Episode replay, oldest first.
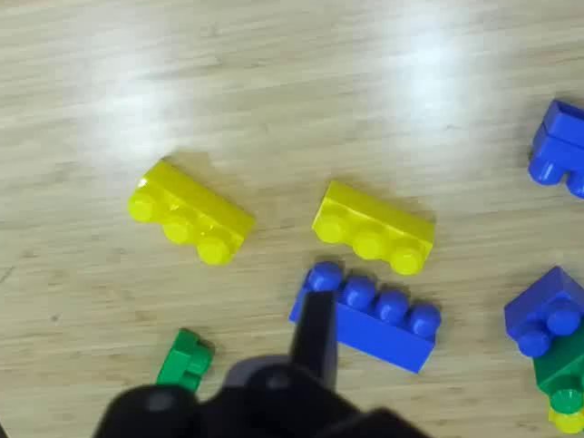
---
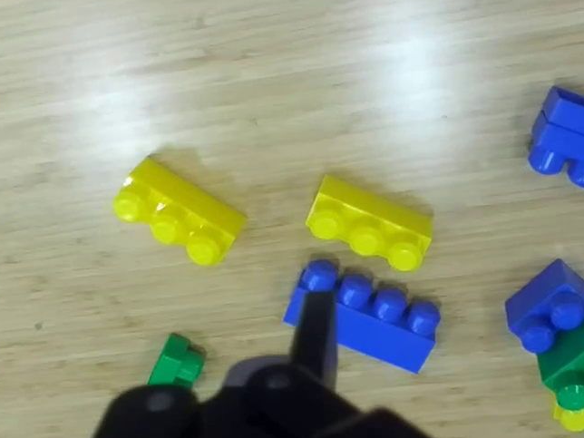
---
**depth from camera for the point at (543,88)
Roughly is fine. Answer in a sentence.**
That's 474 millimeters.

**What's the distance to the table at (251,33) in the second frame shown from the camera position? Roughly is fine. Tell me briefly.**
509 millimeters from the camera.

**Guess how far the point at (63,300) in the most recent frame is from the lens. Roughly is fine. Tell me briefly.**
Maybe 664 millimeters.

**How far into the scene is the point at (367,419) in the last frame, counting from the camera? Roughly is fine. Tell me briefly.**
Estimated at 95 millimeters.

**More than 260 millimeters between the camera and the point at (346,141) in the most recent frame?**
yes

